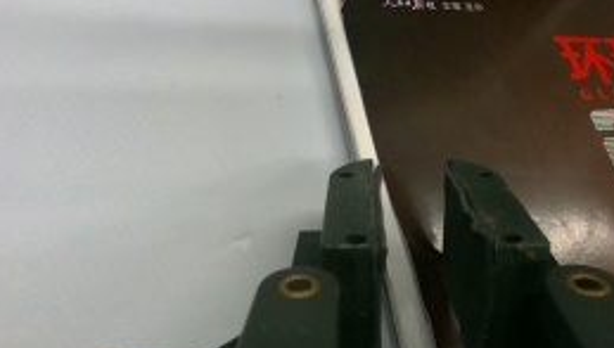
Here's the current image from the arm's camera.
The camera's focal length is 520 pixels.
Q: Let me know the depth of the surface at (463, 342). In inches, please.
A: 3.1 in
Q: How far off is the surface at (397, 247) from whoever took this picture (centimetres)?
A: 9.2 cm
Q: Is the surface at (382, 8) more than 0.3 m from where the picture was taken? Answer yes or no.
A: No
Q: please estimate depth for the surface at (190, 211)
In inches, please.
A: 4.2 in
